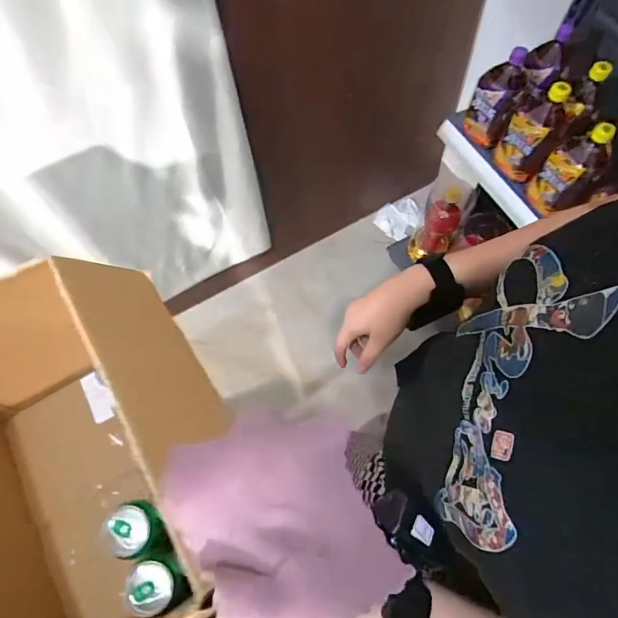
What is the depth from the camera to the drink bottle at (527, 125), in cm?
79.0
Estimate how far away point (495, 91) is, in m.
0.783
